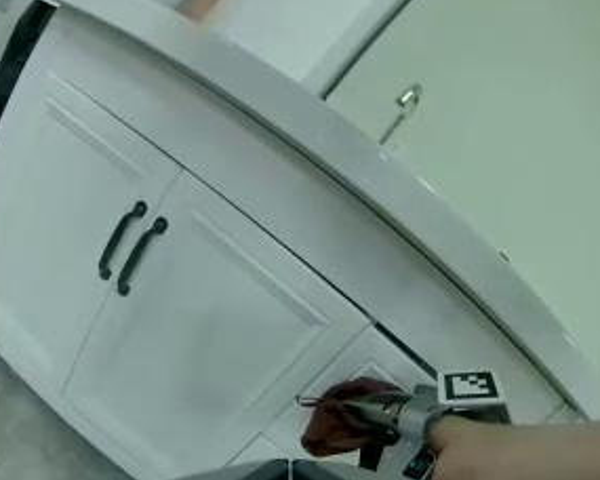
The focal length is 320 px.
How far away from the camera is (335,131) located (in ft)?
1.014

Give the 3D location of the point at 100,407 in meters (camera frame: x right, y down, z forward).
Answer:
(-0.325, 0.258, 0.408)

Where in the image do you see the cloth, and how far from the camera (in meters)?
[344, 417], 0.343 meters

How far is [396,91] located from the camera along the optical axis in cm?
95.5

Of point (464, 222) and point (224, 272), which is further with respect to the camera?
point (224, 272)

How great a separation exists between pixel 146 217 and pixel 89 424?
376 mm

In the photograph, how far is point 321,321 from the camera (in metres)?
0.365

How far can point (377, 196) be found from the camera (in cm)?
30.7

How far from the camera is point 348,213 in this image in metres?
0.352

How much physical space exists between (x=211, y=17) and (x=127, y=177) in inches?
27.62

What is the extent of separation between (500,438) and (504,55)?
114.4cm

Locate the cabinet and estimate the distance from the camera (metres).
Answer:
(173, 304), 0.382 metres

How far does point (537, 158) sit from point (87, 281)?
1.202 meters

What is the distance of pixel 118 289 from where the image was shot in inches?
14.95

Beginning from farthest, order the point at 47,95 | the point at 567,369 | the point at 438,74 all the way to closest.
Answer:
the point at 438,74 > the point at 47,95 > the point at 567,369

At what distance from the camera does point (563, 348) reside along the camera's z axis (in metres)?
0.292

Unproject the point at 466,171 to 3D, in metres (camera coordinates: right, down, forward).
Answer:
(0.499, -0.220, 0.929)

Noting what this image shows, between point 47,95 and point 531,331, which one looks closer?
point 531,331

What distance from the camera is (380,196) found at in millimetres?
307
